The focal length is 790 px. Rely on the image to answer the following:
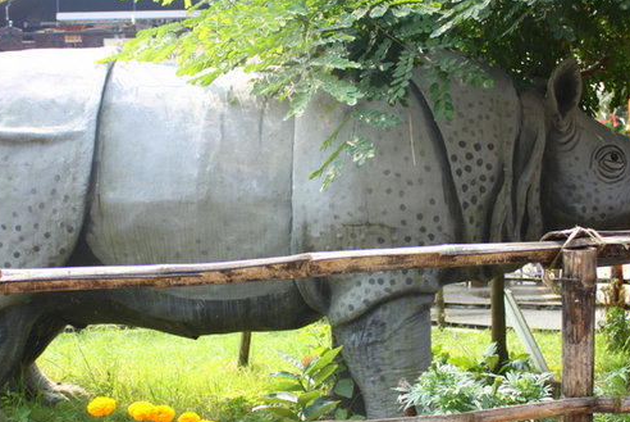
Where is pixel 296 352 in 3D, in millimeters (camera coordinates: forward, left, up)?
(6664, 158, -1195)

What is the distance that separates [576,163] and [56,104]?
255cm

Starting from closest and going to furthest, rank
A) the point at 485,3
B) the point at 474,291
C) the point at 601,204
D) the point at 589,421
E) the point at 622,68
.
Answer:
the point at 589,421
the point at 485,3
the point at 601,204
the point at 622,68
the point at 474,291

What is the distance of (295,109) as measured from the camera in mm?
3308

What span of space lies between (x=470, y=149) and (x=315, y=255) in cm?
137

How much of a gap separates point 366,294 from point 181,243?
89cm

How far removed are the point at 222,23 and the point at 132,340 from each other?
4.64 m

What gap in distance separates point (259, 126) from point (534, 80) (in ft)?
4.87

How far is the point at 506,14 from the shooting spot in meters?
3.88

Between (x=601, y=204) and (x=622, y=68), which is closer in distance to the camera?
(x=601, y=204)

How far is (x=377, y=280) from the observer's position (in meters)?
3.51

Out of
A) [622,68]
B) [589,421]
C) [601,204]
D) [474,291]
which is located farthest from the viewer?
[474,291]

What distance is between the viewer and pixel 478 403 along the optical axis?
2.75 metres

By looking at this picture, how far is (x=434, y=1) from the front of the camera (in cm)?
353

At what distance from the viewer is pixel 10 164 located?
363 centimetres

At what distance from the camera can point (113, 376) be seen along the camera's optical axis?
5.09 meters

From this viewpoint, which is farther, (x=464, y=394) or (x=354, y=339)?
(x=354, y=339)

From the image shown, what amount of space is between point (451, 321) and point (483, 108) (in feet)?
18.4

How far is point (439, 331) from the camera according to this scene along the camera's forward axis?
808cm

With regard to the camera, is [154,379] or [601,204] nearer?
[601,204]

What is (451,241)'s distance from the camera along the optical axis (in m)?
3.69

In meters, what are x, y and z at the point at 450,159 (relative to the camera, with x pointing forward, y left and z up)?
(3.70, -0.63, 0.24)

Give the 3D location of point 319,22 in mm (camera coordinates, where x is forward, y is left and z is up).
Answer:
(3614, -20, 853)
